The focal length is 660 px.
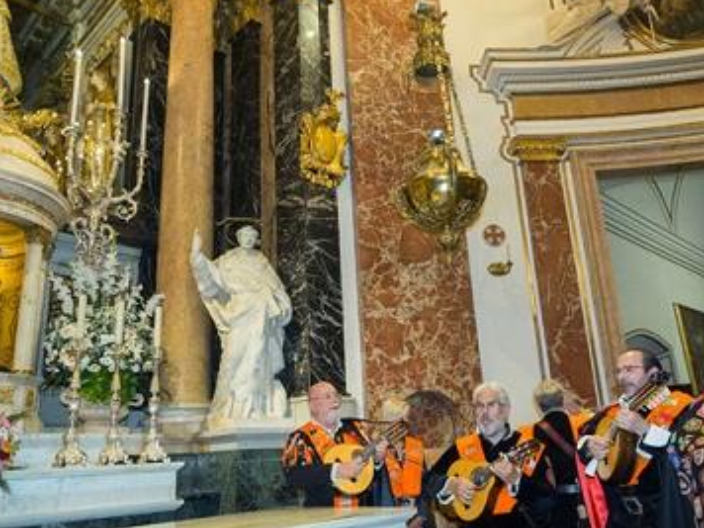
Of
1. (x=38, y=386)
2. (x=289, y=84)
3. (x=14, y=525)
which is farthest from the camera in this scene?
(x=289, y=84)

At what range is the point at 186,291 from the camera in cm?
612

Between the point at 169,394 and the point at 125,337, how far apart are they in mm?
900

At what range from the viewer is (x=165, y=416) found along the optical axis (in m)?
5.64

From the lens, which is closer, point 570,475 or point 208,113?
point 570,475

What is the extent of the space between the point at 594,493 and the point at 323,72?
16.0 ft

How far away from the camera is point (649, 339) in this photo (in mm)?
10837

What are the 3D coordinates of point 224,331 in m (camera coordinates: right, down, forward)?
(-1.07, 0.57, 5.58)

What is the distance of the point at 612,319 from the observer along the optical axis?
706 centimetres

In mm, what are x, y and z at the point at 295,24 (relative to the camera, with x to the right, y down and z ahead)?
(-584, -2503, 6891)

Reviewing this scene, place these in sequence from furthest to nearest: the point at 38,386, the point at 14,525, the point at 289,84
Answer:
the point at 289,84, the point at 38,386, the point at 14,525

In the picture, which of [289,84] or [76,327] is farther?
[289,84]

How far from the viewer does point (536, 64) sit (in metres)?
7.66

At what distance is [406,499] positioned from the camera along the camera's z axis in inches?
155

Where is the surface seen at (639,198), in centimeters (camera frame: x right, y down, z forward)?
(528, -120, 1187)

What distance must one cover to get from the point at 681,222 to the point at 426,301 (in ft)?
27.4

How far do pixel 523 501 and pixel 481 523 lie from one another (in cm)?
27

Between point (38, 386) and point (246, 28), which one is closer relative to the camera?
point (38, 386)

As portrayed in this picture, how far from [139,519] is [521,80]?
622 cm

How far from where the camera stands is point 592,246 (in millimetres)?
7357

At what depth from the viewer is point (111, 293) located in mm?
4831

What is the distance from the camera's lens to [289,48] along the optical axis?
686 centimetres

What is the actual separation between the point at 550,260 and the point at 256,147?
343 cm
